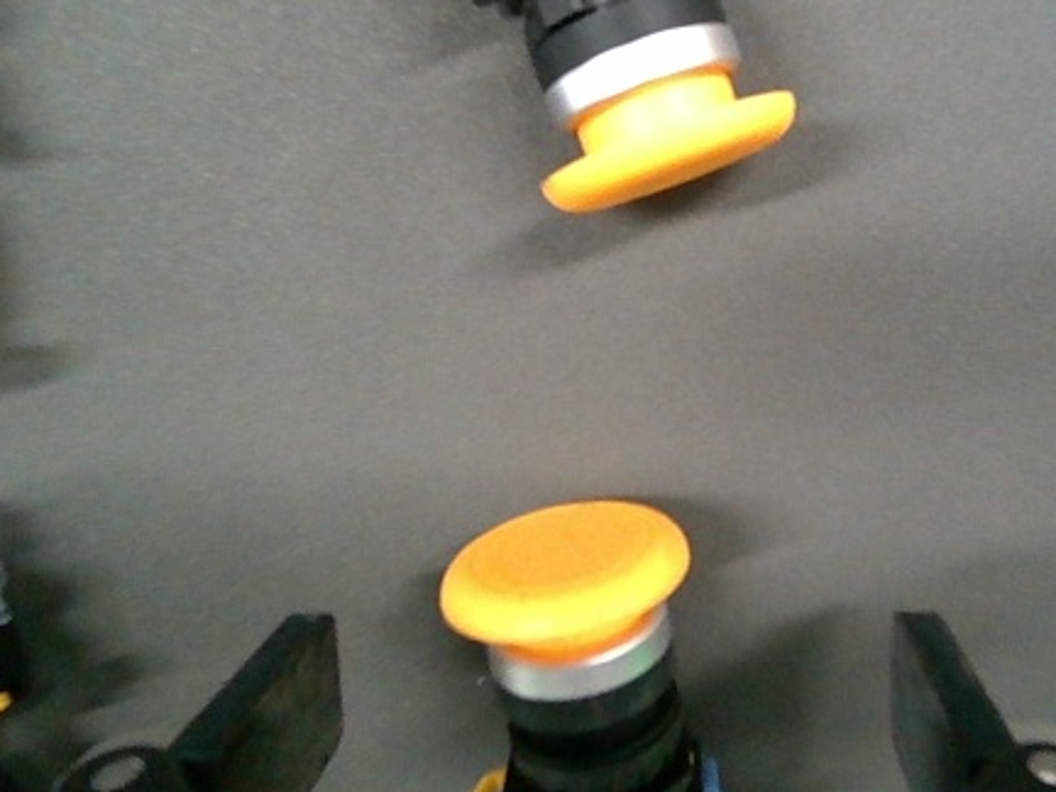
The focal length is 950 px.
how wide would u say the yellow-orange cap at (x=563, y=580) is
That'd be about 3.6 centimeters.
